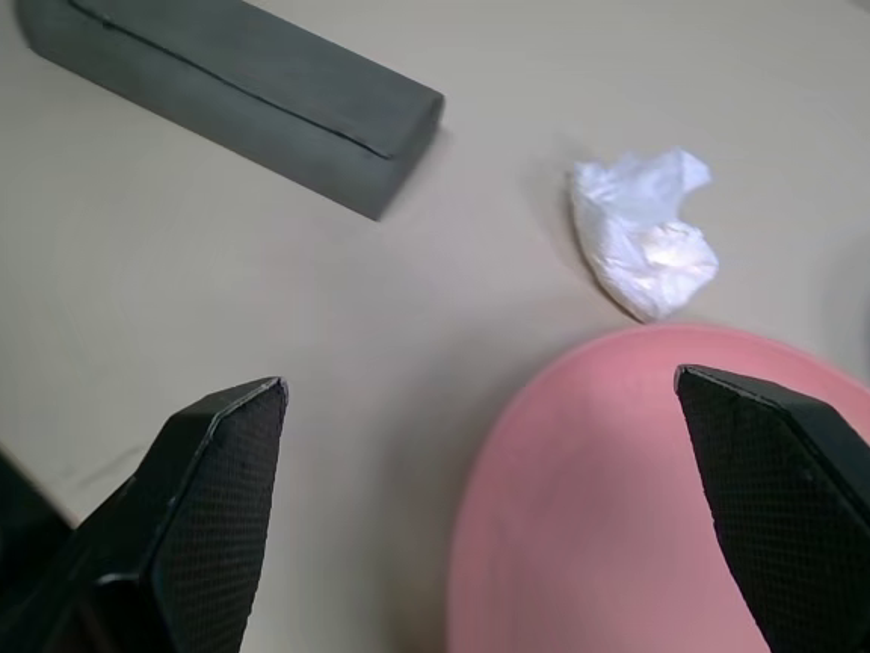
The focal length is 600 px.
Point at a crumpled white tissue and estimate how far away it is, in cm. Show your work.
Position in the image: (642, 230)
Edges: (580, 246), (700, 231)
Size in the image = sqrt((700 - 580)**2 + (246 - 231)**2) = 121 px
True size ~ 4.7 cm
Depth = focal length * true size / size in the image = 600 * 4.7 / 121 = 23.3 cm
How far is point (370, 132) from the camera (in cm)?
21.5
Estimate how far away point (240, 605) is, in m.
0.076
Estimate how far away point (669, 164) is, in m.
0.233
